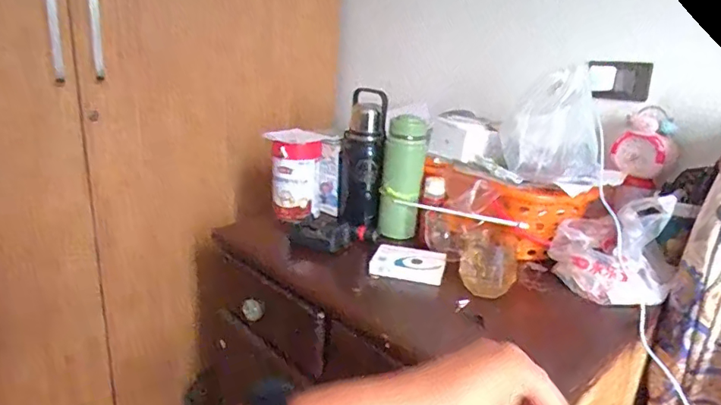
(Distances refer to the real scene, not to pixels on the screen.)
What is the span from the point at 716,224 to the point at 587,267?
0.183 m

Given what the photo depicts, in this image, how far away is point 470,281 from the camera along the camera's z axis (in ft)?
2.523

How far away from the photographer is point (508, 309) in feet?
2.802

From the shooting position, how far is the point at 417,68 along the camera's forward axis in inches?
53.45

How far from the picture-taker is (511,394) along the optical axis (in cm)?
28.8

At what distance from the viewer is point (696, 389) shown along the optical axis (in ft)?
2.495

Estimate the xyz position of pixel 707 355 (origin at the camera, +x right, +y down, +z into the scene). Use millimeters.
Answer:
(505, 222, 744)

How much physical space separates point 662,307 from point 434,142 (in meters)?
0.483

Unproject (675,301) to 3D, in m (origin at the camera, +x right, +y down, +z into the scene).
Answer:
(0.484, 0.152, 0.784)

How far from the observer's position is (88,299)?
1356 millimetres

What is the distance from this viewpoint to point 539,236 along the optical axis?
919 mm

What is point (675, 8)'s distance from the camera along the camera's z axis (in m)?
1.271

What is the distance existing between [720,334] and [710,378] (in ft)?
0.222

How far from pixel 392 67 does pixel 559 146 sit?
1.920ft

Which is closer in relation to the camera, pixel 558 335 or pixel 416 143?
pixel 558 335

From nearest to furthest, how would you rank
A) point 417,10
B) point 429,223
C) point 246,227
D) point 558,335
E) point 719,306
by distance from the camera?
point 719,306 → point 558,335 → point 429,223 → point 246,227 → point 417,10

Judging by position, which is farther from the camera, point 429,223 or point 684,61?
point 684,61

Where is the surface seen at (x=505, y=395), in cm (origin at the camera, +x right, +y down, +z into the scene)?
(8.1, 10.8, 28.5)

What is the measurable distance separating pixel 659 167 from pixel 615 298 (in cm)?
29.9

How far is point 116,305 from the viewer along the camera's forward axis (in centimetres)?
143.9

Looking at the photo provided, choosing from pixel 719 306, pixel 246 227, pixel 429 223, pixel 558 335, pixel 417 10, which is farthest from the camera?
pixel 417 10

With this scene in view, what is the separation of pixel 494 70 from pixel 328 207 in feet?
2.118
